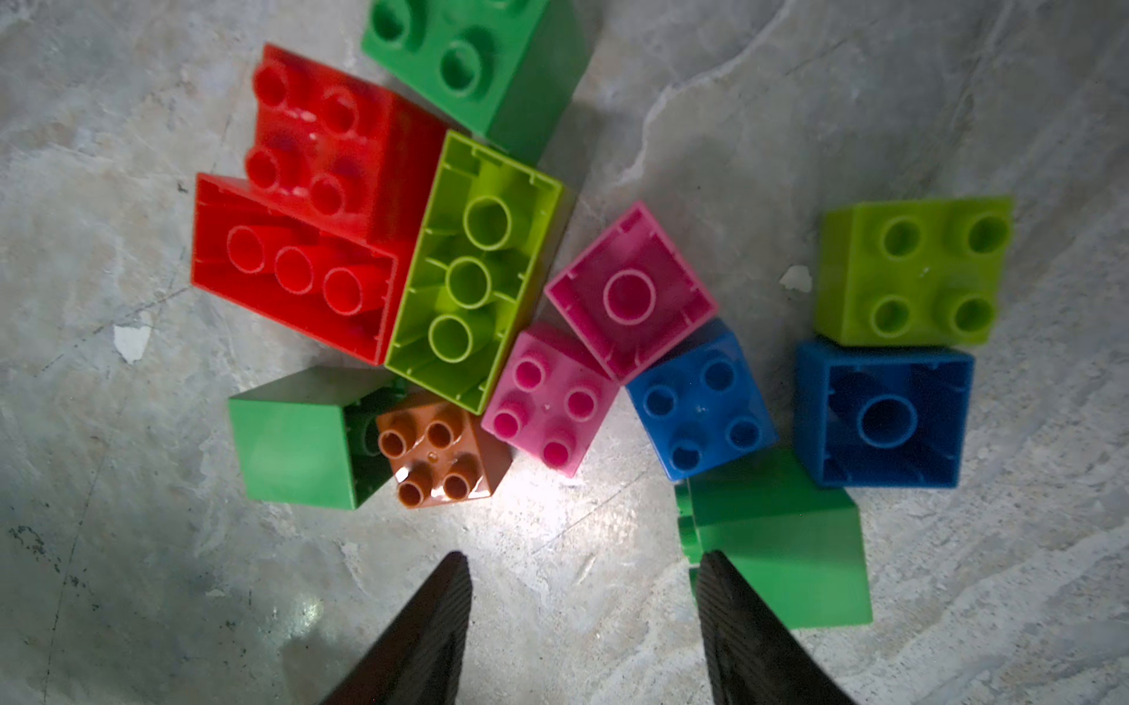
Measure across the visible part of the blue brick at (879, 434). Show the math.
Actual span ≈ 3.4 cm
Endpoints: (875, 486), (886, 348)
Span in pixels = √((886 - 875)² + (486 - 348)²) = 138 px
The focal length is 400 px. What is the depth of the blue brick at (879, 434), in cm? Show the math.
Depth = focal length · actual span / span in pixels = 400 · 3.4 / 138 = 9.9 cm
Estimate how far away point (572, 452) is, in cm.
11.4
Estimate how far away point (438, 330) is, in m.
0.117
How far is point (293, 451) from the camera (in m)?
0.120
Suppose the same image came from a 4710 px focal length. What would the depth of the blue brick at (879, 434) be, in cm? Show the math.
Depth = focal length · actual span / span in pixels = 4710 · 3.4 / 138 = 116.0 cm
